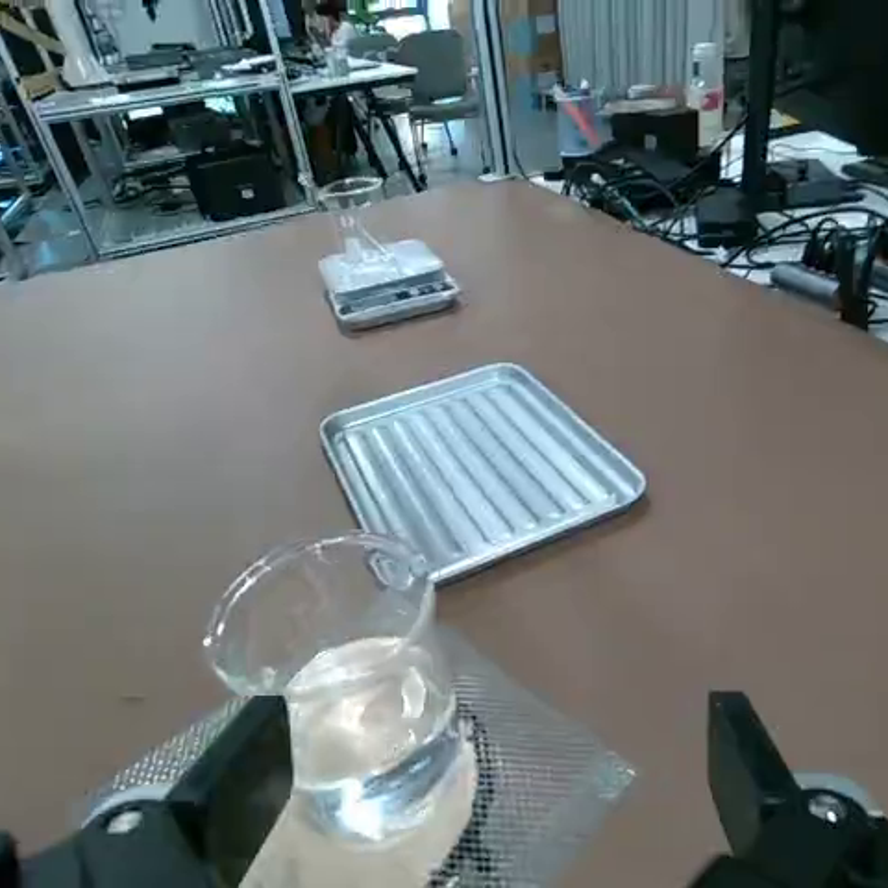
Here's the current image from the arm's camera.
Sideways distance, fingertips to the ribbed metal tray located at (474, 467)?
Seen from the wrist camera, the ribbed metal tray located at (474, 467) is offset from the fingertips by 1.9 inches to the left.
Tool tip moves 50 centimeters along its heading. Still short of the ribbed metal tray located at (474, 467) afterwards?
nope
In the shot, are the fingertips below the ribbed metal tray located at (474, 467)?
Yep.
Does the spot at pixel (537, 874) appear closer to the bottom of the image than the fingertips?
Yep.
